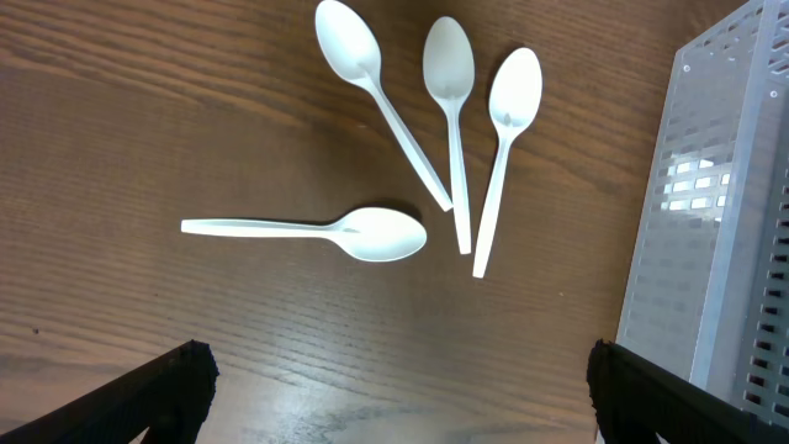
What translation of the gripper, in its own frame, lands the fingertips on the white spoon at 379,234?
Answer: 1.3cm left / 5.9cm down / 17.7cm forward
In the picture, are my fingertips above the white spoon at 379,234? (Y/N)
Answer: N
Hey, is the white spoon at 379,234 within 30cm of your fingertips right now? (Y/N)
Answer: Y
